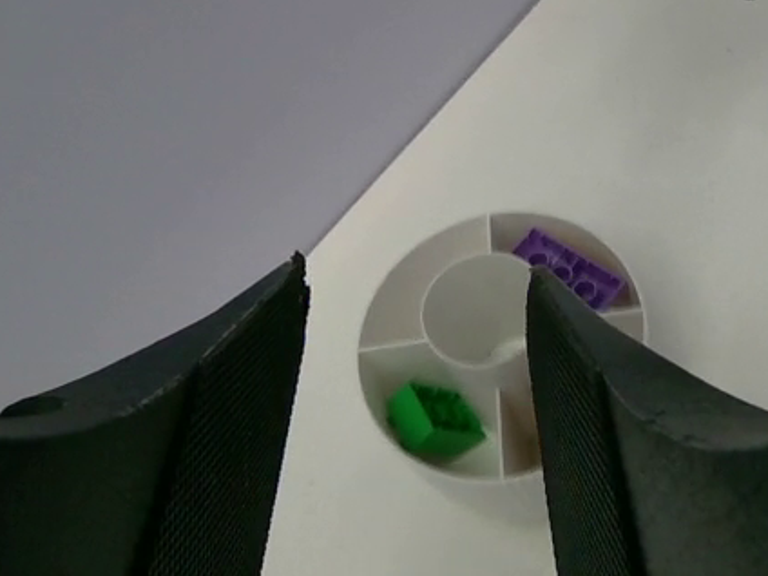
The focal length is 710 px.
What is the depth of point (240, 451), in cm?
10.4
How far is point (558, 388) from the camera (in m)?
0.10
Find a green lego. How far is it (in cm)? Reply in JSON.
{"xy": [433, 422], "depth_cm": 36.4}
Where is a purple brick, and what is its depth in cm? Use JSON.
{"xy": [598, 287], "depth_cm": 37.1}
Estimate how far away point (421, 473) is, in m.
0.42
